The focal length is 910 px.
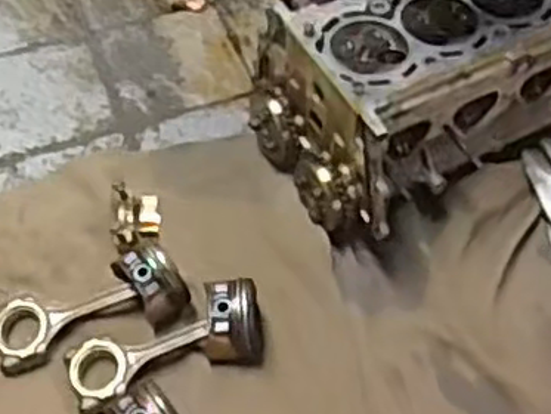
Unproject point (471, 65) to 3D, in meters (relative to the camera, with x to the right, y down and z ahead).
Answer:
(0.166, -0.120, 0.787)

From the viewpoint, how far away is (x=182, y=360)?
79.3cm

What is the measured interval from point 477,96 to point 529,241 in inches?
6.21

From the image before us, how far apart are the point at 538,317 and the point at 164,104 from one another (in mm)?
425

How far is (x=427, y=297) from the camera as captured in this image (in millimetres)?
844

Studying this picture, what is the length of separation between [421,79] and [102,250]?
1.095 ft

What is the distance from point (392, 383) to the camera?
797mm

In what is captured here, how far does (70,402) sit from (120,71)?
376mm

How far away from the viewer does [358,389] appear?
2.590ft

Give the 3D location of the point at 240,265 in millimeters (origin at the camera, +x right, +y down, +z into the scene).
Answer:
(-34, 54, 850)

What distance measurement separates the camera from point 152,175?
0.91m

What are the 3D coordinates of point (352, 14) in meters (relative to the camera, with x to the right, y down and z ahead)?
(0.068, -0.172, 0.816)

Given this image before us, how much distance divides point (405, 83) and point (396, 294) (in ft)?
0.64

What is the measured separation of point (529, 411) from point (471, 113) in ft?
0.86

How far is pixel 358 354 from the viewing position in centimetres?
80.7

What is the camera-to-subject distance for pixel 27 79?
0.97 metres

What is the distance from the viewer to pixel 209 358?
30.89 inches

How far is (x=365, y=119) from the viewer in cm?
75.2
